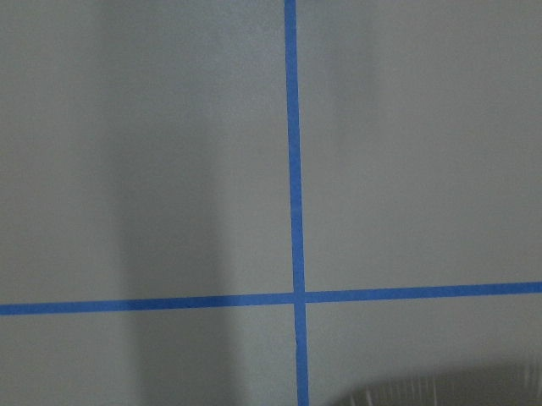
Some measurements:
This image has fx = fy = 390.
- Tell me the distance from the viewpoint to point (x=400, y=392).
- Its depth is about 340mm.
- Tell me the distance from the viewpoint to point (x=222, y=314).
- Its depth is about 342mm.
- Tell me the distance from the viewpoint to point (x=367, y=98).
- Its depth is about 333mm.
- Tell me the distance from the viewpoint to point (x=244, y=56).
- Its depth is about 334mm.
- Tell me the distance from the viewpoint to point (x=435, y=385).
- Its depth is about 339mm.
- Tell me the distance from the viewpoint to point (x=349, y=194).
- Its depth is about 336mm.
